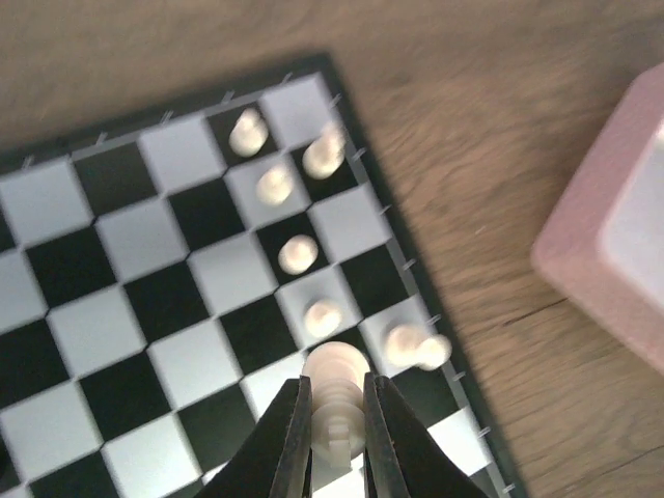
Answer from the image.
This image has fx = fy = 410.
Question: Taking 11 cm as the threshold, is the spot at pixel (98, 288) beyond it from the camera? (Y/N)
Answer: Y.

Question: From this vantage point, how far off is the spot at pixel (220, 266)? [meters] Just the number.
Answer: 0.195

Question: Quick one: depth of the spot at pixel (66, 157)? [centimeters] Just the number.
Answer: 18.8

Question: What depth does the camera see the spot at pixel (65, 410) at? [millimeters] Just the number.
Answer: 175

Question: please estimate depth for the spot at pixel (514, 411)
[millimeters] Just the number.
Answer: 232

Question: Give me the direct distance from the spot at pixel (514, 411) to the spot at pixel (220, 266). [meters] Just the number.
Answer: 0.183

